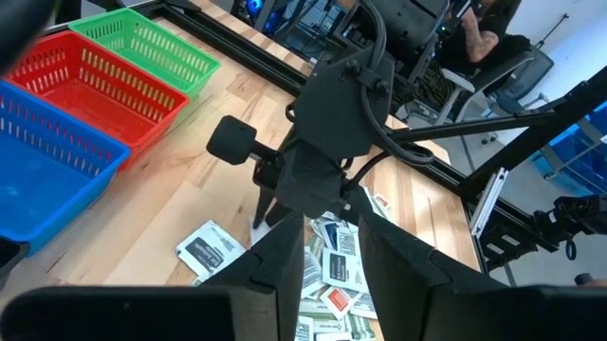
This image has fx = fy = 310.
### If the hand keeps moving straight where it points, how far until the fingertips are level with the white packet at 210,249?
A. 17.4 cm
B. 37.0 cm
A.

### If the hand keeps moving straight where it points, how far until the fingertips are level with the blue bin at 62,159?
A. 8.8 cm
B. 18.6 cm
B.

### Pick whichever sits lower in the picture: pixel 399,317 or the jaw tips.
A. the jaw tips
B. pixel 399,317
B.

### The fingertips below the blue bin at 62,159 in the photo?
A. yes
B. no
A.

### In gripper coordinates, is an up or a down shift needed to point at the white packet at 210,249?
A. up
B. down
B.

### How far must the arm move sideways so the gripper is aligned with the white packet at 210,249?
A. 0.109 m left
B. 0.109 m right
A.

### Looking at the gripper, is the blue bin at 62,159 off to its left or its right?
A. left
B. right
A.

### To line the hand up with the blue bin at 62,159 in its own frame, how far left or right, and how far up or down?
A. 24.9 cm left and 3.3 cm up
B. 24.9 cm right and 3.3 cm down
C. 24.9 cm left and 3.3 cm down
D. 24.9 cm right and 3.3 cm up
C.

